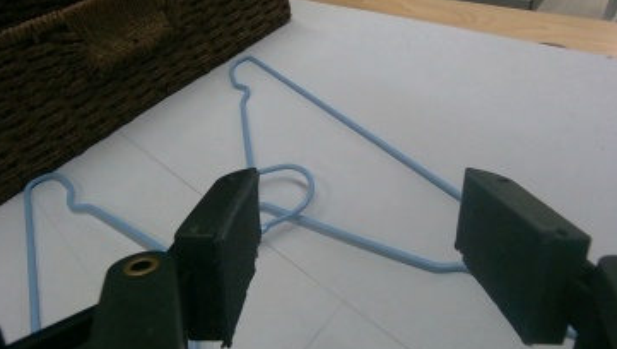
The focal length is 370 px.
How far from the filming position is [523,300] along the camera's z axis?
7.3 cm

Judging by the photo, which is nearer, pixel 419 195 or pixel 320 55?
pixel 419 195

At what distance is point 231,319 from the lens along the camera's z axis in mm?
76

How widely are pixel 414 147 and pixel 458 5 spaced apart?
10.91 inches

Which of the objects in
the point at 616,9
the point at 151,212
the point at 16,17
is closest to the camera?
the point at 151,212

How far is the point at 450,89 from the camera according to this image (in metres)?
0.314

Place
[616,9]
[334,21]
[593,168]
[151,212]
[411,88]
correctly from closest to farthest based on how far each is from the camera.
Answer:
[593,168] → [151,212] → [411,88] → [334,21] → [616,9]

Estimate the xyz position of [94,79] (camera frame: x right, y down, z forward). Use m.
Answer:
(-0.195, -0.087, 0.349)

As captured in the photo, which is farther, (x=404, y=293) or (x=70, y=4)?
(x=70, y=4)

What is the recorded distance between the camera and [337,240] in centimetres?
23.7

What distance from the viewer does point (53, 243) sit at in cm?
29.0

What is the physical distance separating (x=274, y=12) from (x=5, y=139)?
29.4cm

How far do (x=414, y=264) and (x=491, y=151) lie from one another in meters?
0.107

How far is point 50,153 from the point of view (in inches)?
13.59

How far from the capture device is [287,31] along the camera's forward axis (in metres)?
0.449

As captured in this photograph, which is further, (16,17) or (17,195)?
(16,17)

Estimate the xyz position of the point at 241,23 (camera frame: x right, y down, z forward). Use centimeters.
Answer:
(-7.4, -17.0, 42.2)

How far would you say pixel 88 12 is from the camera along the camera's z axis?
1.037ft

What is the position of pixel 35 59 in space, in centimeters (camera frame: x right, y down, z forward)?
(-21.9, -9.2, 30.7)

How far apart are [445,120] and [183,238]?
26.2cm

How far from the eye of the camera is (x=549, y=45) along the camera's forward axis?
14.23 inches

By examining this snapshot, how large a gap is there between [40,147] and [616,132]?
459 mm

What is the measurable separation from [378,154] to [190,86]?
234 mm
